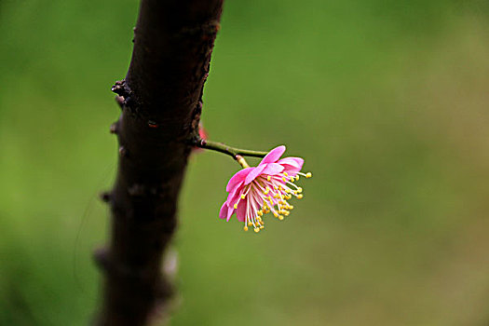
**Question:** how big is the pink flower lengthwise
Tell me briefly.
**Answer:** About 2.6 centimeters, I think.

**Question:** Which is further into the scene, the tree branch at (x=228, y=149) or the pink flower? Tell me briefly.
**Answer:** The pink flower lies farther out.

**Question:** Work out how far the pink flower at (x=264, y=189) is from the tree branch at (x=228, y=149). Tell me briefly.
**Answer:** 3.0 centimeters

